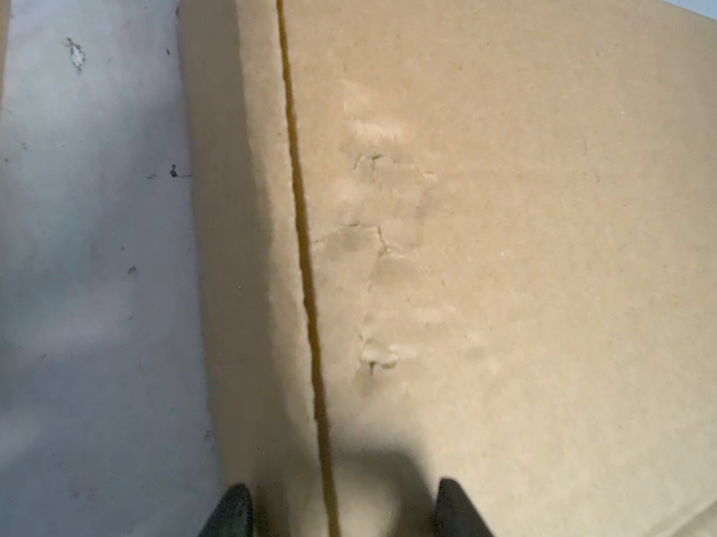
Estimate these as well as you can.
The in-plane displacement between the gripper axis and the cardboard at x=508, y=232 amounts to 0.04 m right and 0.03 m up.
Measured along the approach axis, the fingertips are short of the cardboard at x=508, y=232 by 0.04 m.
